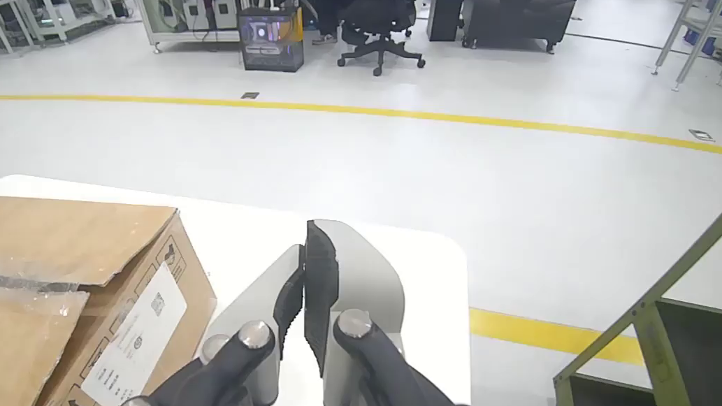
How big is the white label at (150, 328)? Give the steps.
Real size: about 12.3 cm
Edges: (100, 404), (178, 287)
Size in pixels = sqrt((178 - 100)^2 + (404 - 287)^2) = 141 px
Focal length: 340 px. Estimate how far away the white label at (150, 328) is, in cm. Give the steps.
Depth = focal length * real size / size in pixels = 340 * 12.3 / 141 = 29.7 cm
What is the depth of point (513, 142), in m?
1.80
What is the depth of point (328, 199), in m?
1.56
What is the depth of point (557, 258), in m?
1.25
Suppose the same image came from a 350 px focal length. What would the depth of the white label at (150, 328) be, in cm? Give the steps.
Depth = focal length * real size / size in pixels = 350 * 12.3 / 141 = 30.5 cm
